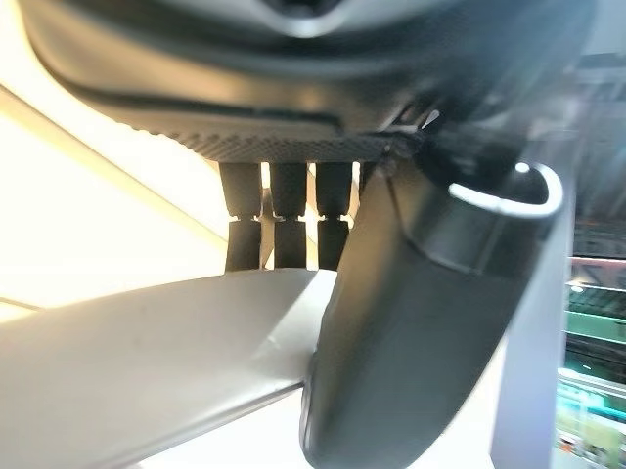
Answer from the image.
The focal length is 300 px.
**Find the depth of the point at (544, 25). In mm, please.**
44 mm

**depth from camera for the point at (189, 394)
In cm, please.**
6.7 cm

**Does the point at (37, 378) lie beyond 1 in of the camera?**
Yes

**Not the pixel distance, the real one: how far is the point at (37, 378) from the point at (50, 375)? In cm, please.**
0.2 cm

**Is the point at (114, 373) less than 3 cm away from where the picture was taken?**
No

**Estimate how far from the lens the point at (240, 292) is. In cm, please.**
7.8 cm

